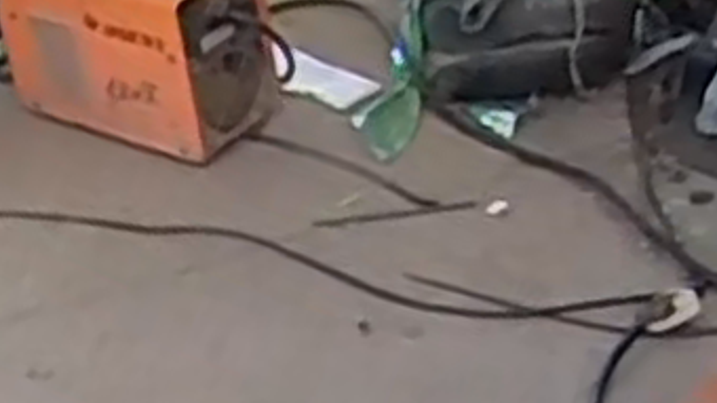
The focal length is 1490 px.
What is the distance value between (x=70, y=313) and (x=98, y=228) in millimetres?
120

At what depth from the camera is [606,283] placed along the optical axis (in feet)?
4.028

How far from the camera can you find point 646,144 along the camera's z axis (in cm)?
136.3

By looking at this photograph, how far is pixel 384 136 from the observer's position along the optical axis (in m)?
1.429

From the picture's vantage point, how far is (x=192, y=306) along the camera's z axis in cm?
128.7

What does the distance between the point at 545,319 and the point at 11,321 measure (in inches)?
18.21

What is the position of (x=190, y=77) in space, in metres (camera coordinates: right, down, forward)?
(-0.157, -0.116, 1.381)

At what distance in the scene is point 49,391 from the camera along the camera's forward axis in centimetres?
122.7

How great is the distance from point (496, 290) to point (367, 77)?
14.19 inches

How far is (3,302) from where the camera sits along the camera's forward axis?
4.317 feet

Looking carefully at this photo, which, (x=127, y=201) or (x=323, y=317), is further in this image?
(x=127, y=201)

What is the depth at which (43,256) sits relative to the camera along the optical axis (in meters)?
1.362

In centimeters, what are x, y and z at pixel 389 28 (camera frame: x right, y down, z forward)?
(3.2, -18.4, 158.1)

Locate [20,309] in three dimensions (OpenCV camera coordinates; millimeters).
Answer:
(-300, 95, 1305)

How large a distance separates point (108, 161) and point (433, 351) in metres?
0.434

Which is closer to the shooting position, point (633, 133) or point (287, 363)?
point (287, 363)

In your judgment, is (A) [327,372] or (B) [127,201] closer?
(A) [327,372]

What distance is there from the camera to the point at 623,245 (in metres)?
1.267

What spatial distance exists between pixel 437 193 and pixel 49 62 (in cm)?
42.2

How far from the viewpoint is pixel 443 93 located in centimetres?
145.7

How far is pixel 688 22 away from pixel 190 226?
517mm
